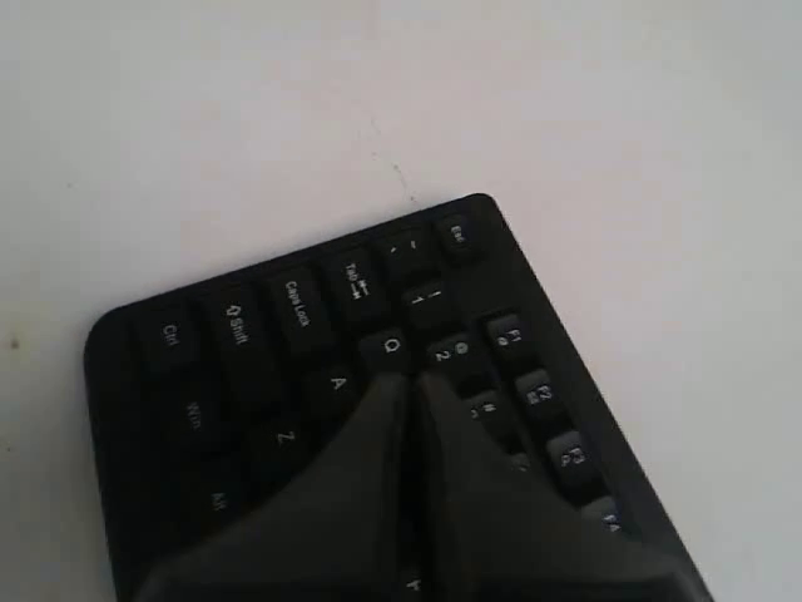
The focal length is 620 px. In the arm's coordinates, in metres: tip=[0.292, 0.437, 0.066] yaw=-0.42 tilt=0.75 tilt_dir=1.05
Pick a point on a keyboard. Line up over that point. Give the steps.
Keyboard: pixel (223, 379)
Going straight down, the gripper lands at: (377, 478)
Offset right in the picture ≈ -0.047 m
Offset up in the picture ≈ 0.024 m
Picture right, in the arm's axes = (cos(yaw), sin(yaw)) = (cos(-0.42), sin(-0.42)) = (0.913, -0.408)
Picture up, in the arm's axes = (-sin(yaw), cos(yaw)) = (0.408, 0.913)
Move = offset right * picture right + offset up * picture up = -0.047 * (0.913, -0.408) + 0.024 * (0.408, 0.913) = (-0.033, 0.041) m
Target = tip + move = (0.292, 0.437) + (-0.033, 0.041) = (0.259, 0.478) m
Distance to move = sqrt((-0.033)^2 + 0.041^2) = 0.053 m
Lined up already (within 0.02 m)? 0.053 >= 0.02, so no
